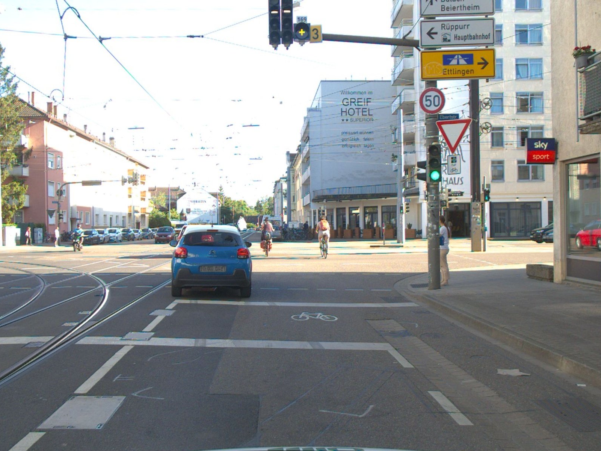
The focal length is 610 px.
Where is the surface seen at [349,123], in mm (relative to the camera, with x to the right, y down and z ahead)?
(5248, -10380, 64849)

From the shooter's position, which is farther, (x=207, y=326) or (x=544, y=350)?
(x=207, y=326)

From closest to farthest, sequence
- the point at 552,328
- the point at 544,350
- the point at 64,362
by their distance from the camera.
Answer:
the point at 64,362
the point at 544,350
the point at 552,328

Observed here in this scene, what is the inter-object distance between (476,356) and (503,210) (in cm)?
4951

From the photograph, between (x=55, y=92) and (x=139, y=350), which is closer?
(x=139, y=350)

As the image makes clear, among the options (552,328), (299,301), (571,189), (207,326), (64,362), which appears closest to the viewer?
(64,362)

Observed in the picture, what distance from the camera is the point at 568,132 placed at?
1340 cm

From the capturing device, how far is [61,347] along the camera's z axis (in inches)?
299

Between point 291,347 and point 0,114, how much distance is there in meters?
49.2

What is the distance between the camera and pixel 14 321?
9558 mm

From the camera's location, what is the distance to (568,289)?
1238 centimetres

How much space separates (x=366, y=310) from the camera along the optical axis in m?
11.5

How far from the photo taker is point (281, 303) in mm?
12095

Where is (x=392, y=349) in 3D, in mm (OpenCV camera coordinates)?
(1193, 1533, 7891)

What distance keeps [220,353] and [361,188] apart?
58232 millimetres

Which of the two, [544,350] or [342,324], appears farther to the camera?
[342,324]

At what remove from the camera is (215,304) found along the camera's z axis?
1172 centimetres

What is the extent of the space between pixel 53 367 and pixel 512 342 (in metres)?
5.69

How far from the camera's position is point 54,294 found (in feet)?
44.2

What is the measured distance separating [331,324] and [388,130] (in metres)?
57.3

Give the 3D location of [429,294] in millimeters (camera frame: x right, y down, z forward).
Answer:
(2674, 1362, 12681)

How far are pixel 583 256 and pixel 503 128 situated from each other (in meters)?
42.7

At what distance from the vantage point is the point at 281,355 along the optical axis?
7.49 m
